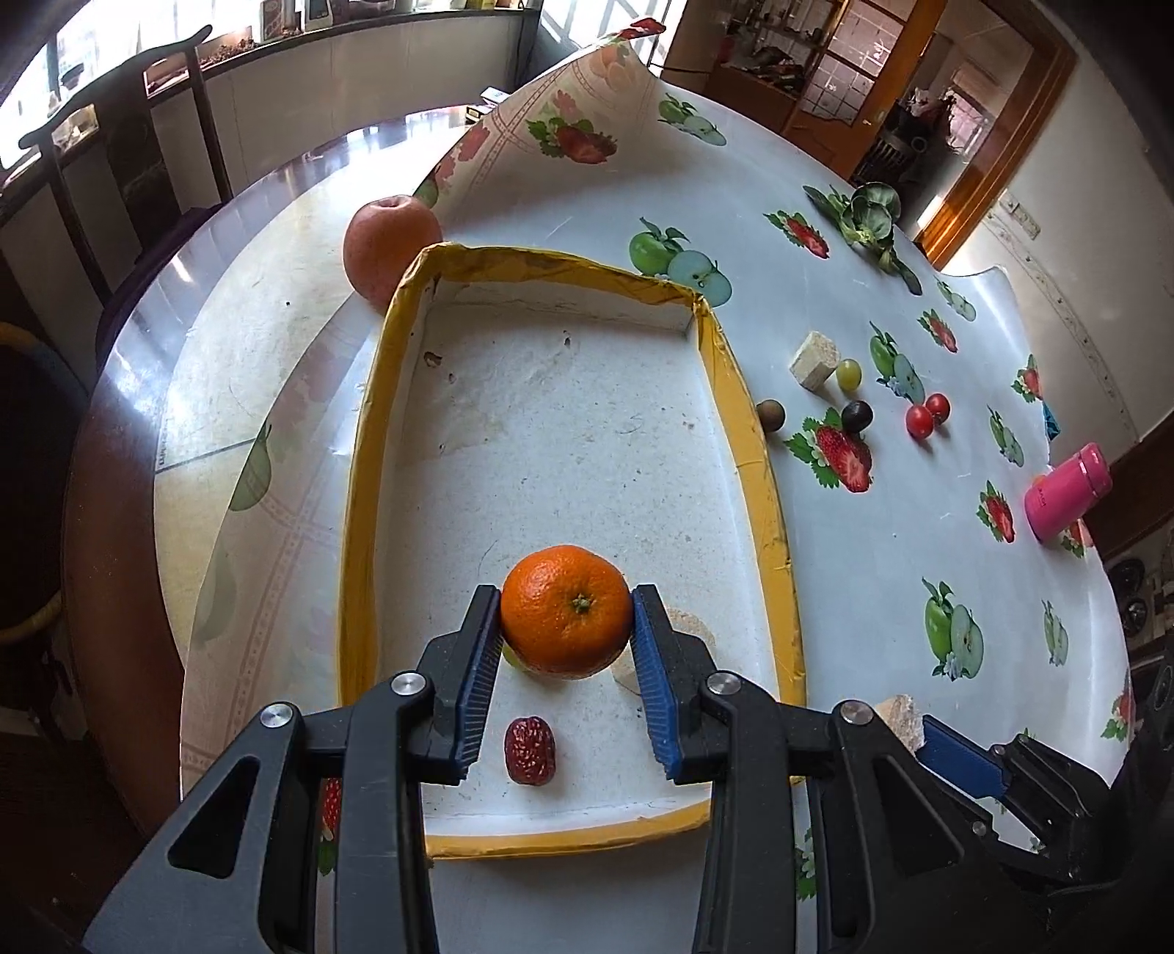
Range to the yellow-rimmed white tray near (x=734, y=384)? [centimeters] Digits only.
24.2
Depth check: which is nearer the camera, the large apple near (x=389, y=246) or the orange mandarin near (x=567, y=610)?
orange mandarin
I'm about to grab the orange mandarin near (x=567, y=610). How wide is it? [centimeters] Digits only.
3.3
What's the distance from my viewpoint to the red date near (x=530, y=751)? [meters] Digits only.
0.152
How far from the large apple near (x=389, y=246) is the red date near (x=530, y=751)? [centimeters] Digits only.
27.2
